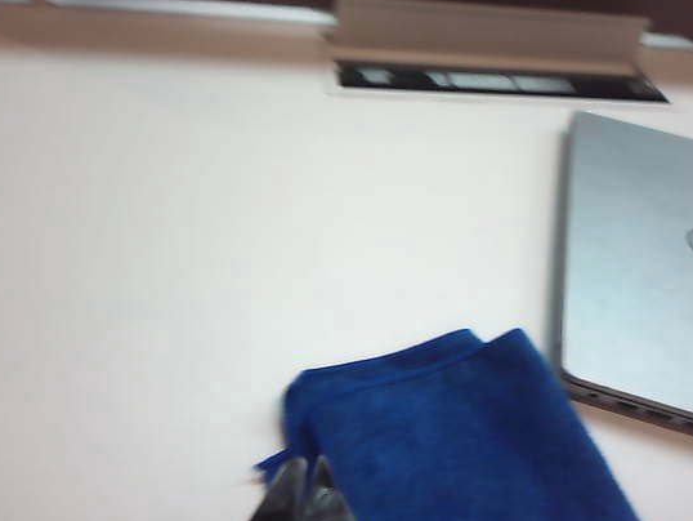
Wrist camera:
**Question:** Guess how far the surface at (284,427) is from the lens. (in millimeters) Leave out the unit.
**Answer:** 313

**Question:** How far is the surface at (116,298) located from the surface at (309,259) (millimeters)? Leave out the unit.
**Answer:** 127

**Question:** Next, the distance between the surface at (360,355) and the surface at (284,427). (in millimeters) Leave out the unit.
**Answer:** 71

**Question:** In this picture, how far from the camera is the surface at (116,298) (millimeters)? Leave out the unit.
**Answer:** 372

